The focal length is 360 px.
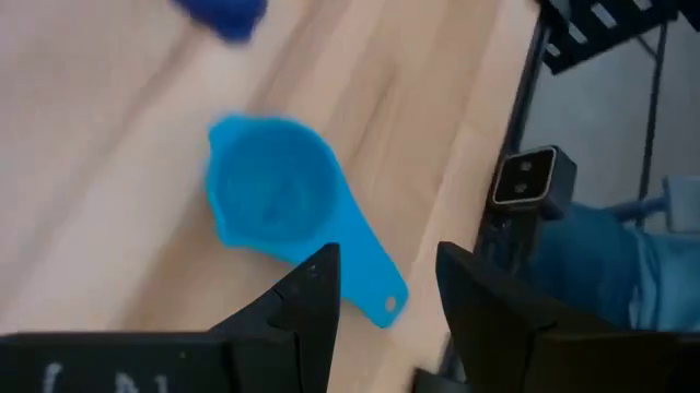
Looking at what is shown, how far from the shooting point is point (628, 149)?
5.357ft

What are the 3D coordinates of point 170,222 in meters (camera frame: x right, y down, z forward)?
(-0.092, 0.011, 0.178)

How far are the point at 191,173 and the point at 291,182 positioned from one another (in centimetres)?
5.2

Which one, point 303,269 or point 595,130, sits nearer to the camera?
point 303,269

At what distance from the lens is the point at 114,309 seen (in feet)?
0.532

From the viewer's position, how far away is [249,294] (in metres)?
0.189

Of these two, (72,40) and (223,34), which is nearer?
(72,40)

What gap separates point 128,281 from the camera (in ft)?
0.545

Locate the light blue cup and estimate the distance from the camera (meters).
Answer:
[275, 202], 0.191 meters

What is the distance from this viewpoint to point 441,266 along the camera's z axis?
94 mm

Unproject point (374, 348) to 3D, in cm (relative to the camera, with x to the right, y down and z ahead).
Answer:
(1.3, 9.2, 21.7)

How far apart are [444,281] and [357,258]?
0.100 metres

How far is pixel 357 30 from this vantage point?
0.809ft

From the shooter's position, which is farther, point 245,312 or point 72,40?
point 72,40

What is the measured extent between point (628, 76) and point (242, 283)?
2192 mm

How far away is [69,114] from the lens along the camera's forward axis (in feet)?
0.542

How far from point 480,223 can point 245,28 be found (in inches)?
8.27

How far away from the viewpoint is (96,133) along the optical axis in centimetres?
16.9
